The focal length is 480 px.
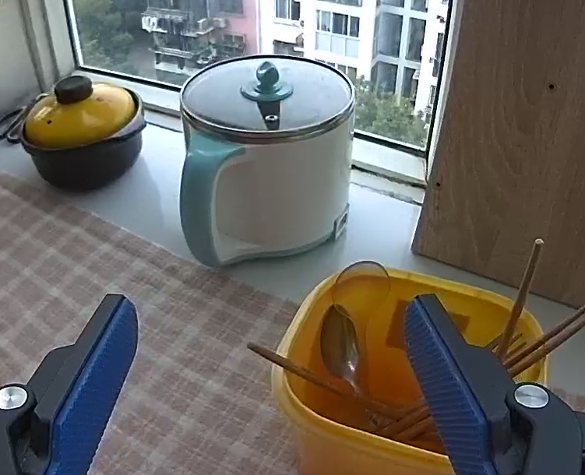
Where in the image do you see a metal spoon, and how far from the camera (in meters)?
[343, 352], 0.302 meters

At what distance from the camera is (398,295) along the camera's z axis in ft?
0.982

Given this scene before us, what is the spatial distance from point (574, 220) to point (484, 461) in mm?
400

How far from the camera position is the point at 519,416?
7.5cm

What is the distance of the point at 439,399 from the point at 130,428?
1.059ft

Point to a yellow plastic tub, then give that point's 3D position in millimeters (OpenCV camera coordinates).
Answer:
(378,446), at (41, 99, 209)

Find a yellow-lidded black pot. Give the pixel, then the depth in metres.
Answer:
(82, 134), 0.510 metres

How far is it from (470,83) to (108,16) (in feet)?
1.938

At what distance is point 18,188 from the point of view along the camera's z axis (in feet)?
1.835

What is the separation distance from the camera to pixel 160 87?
2.351ft

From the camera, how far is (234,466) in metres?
0.331

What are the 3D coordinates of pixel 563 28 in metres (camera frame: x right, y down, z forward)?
(0.223, -0.161, 0.317)

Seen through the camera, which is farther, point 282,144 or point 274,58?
point 274,58

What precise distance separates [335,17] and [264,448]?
46.9cm

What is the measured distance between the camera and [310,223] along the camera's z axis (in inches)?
18.24

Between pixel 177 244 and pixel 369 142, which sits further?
pixel 369 142

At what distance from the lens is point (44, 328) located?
0.411 metres

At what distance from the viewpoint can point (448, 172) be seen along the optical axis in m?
0.435

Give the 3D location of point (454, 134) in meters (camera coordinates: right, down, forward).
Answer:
(0.149, -0.091, 0.414)

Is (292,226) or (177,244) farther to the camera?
(177,244)
